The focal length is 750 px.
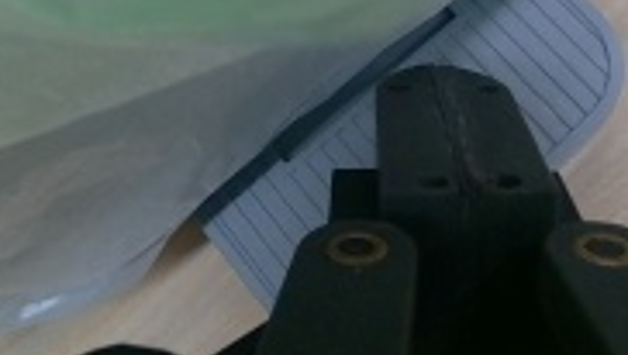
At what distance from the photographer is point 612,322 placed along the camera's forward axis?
61mm

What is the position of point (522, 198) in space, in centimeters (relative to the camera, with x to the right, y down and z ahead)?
(2.1, 0.2, 7.6)

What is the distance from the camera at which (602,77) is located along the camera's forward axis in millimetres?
121

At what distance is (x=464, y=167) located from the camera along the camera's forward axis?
0.267ft

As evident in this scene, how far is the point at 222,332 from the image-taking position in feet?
0.37

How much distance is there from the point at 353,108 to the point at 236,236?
26mm

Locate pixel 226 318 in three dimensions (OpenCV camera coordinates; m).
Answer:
(-0.012, 0.020, 0.113)

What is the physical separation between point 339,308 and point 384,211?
0.055 ft

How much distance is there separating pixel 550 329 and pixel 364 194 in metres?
0.03

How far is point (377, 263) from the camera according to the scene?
0.07 metres

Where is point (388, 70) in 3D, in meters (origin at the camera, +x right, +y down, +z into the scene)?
(0.012, -0.017, 0.119)

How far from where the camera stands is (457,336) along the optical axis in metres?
0.08

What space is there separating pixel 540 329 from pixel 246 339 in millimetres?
31

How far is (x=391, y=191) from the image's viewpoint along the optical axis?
7.9cm

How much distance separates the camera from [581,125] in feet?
0.39

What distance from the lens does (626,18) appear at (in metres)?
0.12
